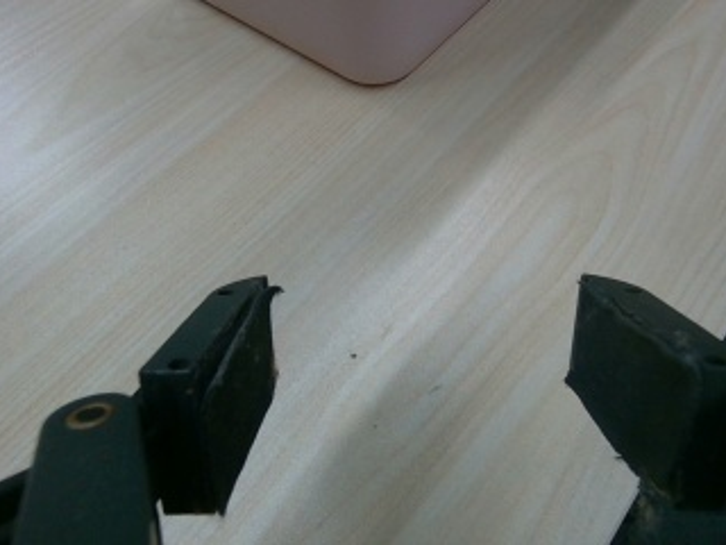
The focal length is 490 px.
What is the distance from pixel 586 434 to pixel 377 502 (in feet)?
0.198

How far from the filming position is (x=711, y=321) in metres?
0.145

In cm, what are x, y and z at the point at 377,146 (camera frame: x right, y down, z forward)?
(0.6, -4.8, 18.9)

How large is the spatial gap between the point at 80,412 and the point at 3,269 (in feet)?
0.472

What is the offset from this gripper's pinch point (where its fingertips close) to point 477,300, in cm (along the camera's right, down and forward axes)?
(2.2, 0.1, 4.2)

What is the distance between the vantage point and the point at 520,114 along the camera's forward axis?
189 mm

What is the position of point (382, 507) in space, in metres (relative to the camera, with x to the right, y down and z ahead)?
(0.005, 0.062, 0.130)

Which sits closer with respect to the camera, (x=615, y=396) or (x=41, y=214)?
(x=615, y=396)

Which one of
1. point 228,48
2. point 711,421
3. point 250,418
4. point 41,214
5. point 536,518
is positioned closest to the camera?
point 711,421

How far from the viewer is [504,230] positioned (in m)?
0.166

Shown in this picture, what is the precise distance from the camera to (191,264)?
0.172 m

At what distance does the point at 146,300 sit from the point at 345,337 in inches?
2.71

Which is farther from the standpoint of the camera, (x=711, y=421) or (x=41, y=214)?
(x=41, y=214)

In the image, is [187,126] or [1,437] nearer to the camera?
[1,437]

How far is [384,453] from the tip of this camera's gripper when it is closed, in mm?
50

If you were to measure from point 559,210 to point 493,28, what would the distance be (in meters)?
0.098

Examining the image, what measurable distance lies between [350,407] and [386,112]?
0.383 feet

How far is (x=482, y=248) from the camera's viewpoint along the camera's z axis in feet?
0.538

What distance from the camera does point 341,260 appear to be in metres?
0.167

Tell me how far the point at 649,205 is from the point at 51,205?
0.219 meters

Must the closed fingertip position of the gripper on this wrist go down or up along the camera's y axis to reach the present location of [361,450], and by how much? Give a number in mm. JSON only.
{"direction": "down", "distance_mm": 42}

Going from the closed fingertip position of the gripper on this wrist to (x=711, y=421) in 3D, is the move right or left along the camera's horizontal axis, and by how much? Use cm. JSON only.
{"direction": "right", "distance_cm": 3.3}

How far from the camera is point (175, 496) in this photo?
0.071 metres

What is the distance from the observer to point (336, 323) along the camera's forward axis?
15.6 cm

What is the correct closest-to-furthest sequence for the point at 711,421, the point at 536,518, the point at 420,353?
the point at 711,421 → the point at 536,518 → the point at 420,353

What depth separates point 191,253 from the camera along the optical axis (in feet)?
0.571

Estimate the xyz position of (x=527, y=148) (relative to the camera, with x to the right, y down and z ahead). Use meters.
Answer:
(0.062, -0.046, 0.182)
